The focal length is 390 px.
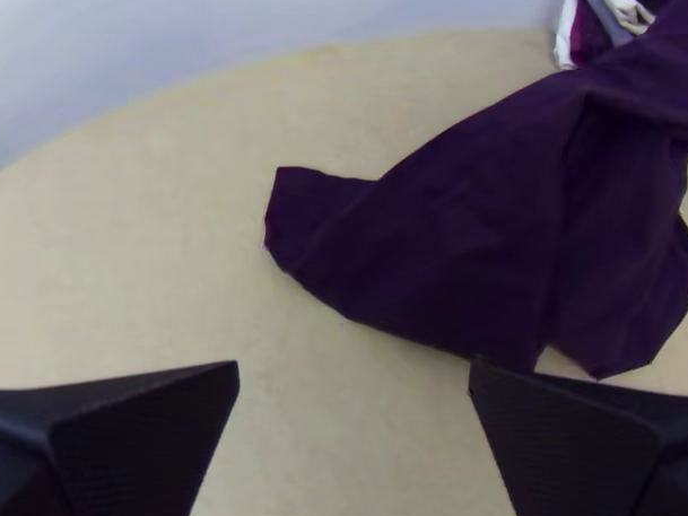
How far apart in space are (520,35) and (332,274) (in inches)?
18.69

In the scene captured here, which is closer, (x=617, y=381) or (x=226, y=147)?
(x=617, y=381)

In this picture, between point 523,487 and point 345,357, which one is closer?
point 523,487

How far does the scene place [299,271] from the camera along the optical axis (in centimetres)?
26.3

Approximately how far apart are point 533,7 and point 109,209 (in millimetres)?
729

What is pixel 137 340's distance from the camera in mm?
247

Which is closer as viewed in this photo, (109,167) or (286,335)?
(286,335)

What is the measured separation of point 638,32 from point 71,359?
62.9 centimetres

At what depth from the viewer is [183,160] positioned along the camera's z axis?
0.316 meters

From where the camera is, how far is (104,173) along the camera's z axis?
0.306m

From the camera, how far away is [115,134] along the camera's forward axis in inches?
12.85

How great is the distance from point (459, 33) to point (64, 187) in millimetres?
495

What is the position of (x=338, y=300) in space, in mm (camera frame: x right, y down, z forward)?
(-4, 29, 260)

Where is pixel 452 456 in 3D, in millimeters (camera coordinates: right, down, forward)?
(72, 132, 229)

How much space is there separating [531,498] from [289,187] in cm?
25.7

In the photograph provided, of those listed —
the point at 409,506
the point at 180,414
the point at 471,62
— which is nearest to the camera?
the point at 180,414

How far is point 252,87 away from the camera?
14.17 inches

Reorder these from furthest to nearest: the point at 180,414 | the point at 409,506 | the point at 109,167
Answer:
the point at 109,167 > the point at 409,506 > the point at 180,414

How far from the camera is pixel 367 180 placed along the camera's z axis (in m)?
0.309

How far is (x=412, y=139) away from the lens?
0.342m

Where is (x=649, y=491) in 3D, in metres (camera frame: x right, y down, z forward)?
(0.045, 0.034, 0.036)

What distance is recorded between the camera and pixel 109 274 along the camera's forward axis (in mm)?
266

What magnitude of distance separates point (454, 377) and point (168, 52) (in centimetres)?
45.6
